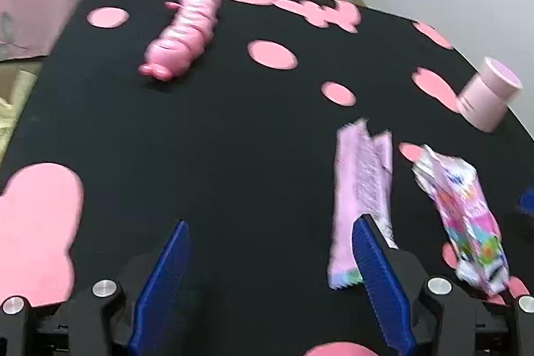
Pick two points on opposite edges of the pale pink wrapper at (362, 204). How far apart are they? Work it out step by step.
Real size ≈ 3.2 cm
Opposite edges: (333, 203), (390, 206)
Apparent size = √((390 − 333)² + (206 − 203)²) = 57 px
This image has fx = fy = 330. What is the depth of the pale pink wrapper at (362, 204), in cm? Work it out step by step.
Depth = focal length × real size ÷ apparent size = 330 × 3.2 ÷ 57 = 18.5 cm
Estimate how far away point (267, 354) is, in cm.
12.3
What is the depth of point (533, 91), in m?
0.578
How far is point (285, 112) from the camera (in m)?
0.237
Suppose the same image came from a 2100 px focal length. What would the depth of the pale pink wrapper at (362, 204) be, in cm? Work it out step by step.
Depth = focal length × real size ÷ apparent size = 2100 × 3.2 ÷ 57 = 117.9 cm
